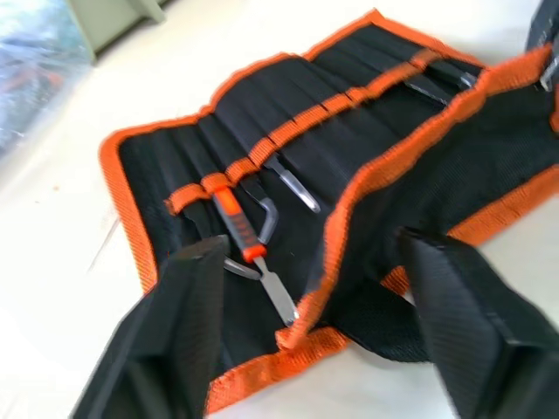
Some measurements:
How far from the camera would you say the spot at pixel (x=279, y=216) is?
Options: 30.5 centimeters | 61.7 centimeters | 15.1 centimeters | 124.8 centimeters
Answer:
15.1 centimeters
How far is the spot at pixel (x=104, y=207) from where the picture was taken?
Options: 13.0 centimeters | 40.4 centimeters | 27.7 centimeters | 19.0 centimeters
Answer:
19.0 centimeters
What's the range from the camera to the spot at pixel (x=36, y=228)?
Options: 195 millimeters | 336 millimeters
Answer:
195 millimeters
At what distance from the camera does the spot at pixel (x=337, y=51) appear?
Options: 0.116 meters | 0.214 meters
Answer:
0.214 meters
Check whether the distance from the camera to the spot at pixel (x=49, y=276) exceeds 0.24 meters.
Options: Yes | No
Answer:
No
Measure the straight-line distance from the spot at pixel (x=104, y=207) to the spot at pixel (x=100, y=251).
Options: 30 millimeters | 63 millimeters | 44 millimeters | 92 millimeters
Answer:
30 millimeters
